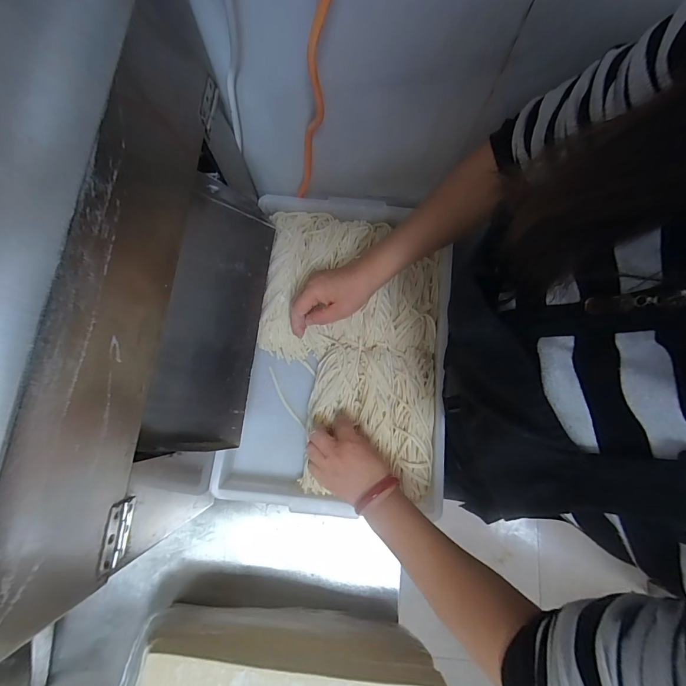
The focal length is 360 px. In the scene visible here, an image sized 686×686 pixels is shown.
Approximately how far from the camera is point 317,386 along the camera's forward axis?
0.479 metres

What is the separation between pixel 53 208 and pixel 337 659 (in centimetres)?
46.0

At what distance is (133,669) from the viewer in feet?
1.253

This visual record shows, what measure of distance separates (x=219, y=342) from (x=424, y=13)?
36.6 centimetres

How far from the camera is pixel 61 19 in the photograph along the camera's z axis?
0.605 feet

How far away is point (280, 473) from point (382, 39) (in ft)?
1.604

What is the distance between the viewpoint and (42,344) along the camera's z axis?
0.575 ft

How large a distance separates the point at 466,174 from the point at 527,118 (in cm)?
6.4

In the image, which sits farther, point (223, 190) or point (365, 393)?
point (365, 393)

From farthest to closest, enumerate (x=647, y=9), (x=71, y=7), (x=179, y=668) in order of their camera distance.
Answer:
(x=179, y=668) > (x=647, y=9) > (x=71, y=7)

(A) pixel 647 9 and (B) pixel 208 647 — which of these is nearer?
(A) pixel 647 9

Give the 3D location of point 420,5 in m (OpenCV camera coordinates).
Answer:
(0.064, -0.277, 0.291)

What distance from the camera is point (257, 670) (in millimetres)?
342

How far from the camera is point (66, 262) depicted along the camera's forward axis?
0.607 feet

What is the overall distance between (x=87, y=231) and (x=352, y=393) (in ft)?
1.133

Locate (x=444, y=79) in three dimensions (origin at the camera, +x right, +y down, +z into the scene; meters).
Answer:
(0.103, -0.267, 0.361)

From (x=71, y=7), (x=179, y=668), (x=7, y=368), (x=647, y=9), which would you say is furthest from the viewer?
(x=179, y=668)

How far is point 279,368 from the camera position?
0.505m

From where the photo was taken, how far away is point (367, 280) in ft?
1.315

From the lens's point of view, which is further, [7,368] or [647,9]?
[647,9]

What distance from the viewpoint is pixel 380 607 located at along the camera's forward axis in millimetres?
458

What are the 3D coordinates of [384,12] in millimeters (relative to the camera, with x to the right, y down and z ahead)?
(34, -272, 292)

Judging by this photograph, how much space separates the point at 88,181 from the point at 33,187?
26mm
